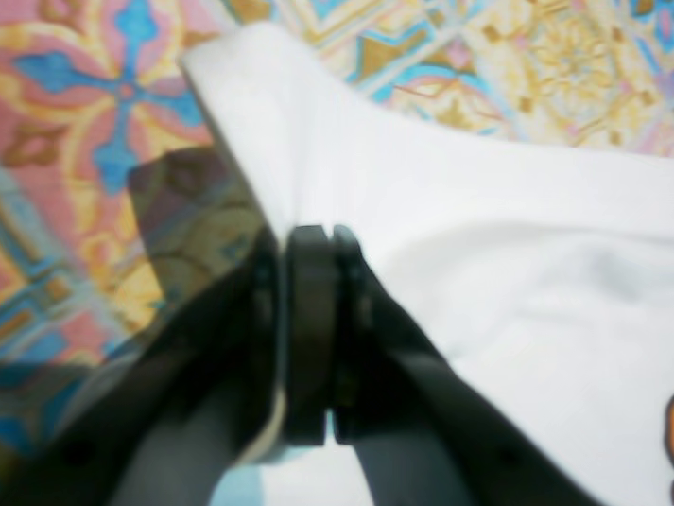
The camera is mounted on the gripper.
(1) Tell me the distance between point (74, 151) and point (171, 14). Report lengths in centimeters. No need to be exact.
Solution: about 6 cm
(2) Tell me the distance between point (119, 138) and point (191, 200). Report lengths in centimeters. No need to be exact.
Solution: about 3 cm
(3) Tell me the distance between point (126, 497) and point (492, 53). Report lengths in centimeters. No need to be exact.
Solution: about 23 cm
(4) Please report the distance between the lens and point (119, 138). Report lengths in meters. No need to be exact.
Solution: about 0.16 m
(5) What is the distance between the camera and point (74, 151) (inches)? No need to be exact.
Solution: about 6 in
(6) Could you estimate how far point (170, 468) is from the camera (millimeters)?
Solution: about 70 mm
